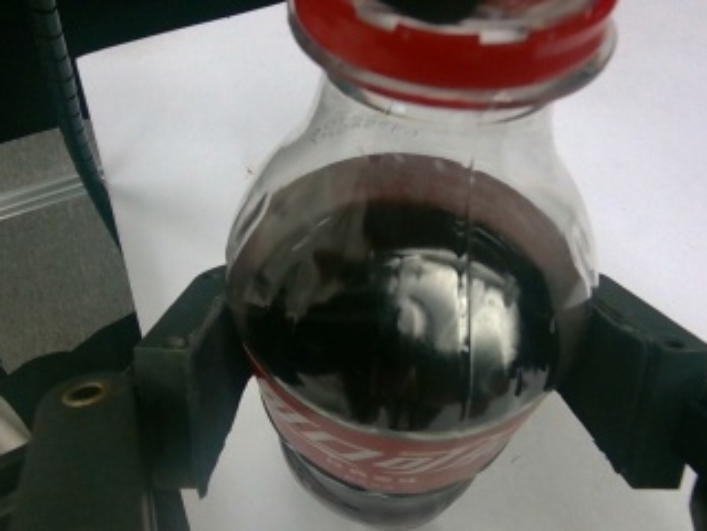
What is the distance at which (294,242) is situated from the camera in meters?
0.08

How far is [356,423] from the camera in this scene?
2.96 inches

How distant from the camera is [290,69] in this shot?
360mm

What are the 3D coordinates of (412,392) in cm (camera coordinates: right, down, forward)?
(0.9, 1.9, 7.2)

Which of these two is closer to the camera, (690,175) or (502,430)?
(502,430)

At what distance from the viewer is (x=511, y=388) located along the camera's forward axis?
0.246 feet

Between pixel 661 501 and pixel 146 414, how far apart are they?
18.8 cm

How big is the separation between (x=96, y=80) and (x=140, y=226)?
170mm

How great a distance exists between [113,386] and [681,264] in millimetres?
257

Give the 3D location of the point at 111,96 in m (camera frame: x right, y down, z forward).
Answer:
(-0.178, -0.125, 0.351)

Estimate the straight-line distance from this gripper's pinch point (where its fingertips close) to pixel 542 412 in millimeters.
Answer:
120

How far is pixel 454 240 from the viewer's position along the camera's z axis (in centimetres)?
7.1

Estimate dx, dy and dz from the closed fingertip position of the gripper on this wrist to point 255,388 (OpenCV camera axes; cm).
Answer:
(-5.1, 4.7, 9.6)

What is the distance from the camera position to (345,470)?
90 mm

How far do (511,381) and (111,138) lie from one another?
32.7 cm

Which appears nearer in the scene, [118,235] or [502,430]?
[502,430]

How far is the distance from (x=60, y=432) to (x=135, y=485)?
0.02 metres

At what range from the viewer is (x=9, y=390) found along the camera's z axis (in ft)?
1.09

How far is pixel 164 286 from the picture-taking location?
0.809 ft

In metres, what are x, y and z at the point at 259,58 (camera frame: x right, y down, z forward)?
(-0.073, -0.161, 0.373)

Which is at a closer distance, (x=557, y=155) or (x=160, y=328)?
(x=160, y=328)

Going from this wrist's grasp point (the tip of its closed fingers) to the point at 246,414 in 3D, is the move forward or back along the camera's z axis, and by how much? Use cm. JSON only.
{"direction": "forward", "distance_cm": 8.9}

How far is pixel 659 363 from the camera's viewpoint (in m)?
0.07

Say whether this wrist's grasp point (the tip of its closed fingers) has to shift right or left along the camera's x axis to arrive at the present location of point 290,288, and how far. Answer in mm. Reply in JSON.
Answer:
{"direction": "left", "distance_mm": 19}

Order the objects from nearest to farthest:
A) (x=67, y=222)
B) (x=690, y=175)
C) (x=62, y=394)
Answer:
1. (x=62, y=394)
2. (x=690, y=175)
3. (x=67, y=222)

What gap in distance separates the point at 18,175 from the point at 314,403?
1.48 meters

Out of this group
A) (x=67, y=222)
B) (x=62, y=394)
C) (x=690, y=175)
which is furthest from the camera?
(x=67, y=222)
